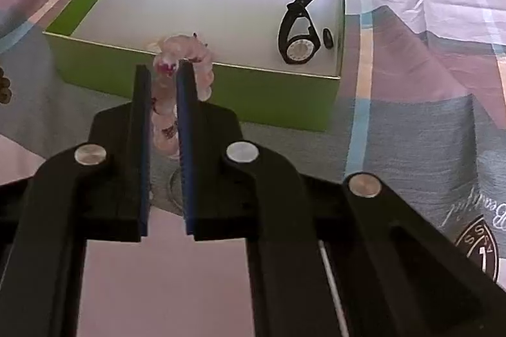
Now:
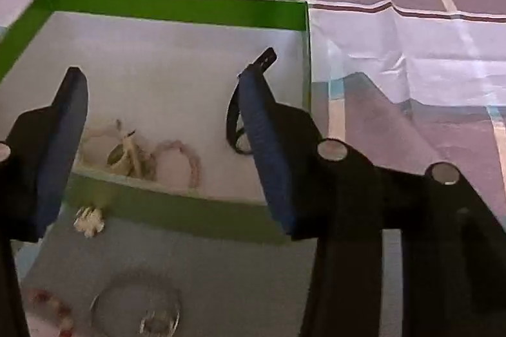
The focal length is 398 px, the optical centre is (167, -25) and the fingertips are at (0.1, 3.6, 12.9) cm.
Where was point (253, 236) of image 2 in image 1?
[296, 124]
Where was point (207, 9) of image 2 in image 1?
out of view
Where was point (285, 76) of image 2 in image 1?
[324, 7]
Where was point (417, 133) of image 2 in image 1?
[431, 55]
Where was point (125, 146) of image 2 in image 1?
[200, 51]
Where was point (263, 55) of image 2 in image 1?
out of view
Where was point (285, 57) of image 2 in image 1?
out of view
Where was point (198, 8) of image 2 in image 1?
out of view
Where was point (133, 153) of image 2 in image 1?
[207, 57]
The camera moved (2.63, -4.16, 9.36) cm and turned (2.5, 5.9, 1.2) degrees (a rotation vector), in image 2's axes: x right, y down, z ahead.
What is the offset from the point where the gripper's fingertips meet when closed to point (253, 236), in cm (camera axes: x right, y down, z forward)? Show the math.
In image 1: (296, 124)
Lens distortion: too large to triangulate
Depth by eye ≈ 22.3 cm
Right of the camera ≈ 5.9 cm
Down from the camera ≈ 17.7 cm
From the fingertips = (right, down, depth) - fingertips = (5.9, 17.7, 22.3) - (0.1, 3.6, 12.9) = (5.8, 14.1, 9.4) cm
Between the fingers? no
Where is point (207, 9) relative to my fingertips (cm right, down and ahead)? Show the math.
In image 1: out of view, so can't triangulate
Depth by eye ≈ 38.2 cm
Right of the camera = (x - centre x) × depth / focal length = (207 - 167) × 38.2 / 398 = 3.8 cm
Down from the camera = (y - centre y) × depth / focal length = (9 - (-25)) × 38.2 / 398 = 3.3 cm
From the fingertips = (right, down, depth) - fingertips = (3.8, 3.3, 38.2) - (0.1, 3.6, 12.9) = (3.7, -0.3, 25.3) cm
Between the fingers? no
